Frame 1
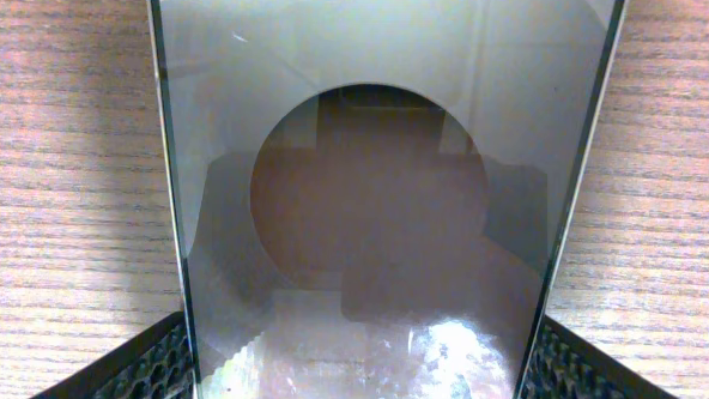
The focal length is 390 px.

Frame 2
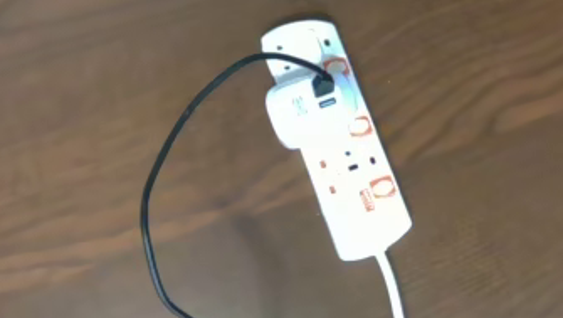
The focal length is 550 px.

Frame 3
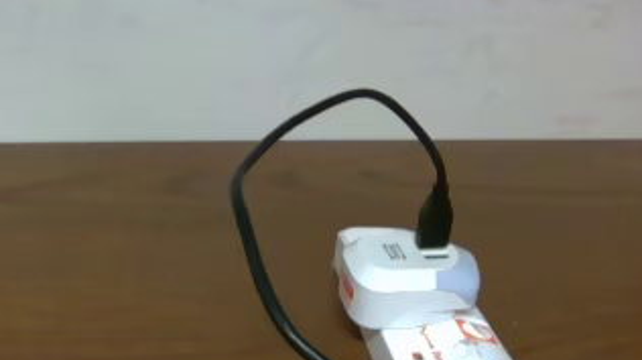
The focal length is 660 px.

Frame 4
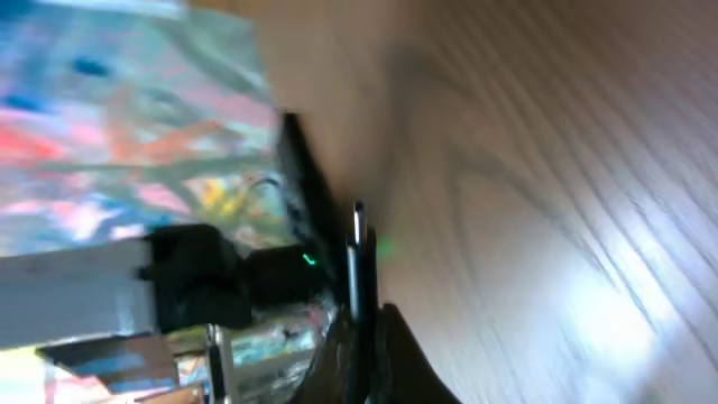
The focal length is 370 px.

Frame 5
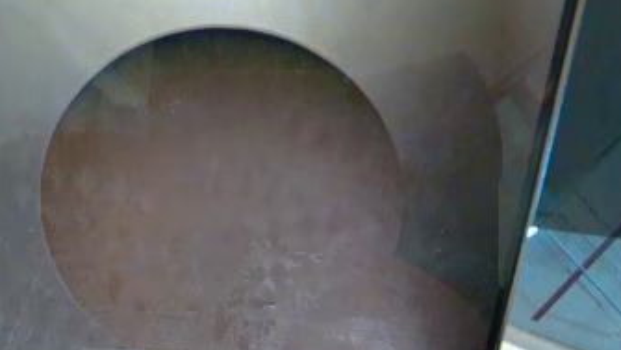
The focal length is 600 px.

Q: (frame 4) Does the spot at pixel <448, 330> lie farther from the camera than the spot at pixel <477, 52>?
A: yes
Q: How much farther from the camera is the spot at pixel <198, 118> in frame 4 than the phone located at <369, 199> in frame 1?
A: 798 mm
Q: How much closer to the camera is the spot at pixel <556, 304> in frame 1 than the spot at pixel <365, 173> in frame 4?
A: 213 mm
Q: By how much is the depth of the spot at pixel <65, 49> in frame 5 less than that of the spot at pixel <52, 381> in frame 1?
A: 32 mm
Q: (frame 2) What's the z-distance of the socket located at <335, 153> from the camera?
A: around 451 mm
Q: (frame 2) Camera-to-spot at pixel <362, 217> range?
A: around 439 mm
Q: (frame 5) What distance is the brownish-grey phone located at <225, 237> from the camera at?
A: around 80 mm
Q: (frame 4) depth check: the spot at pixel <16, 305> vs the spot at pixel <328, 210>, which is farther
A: the spot at pixel <328, 210>
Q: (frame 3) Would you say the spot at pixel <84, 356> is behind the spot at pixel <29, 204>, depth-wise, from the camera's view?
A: no
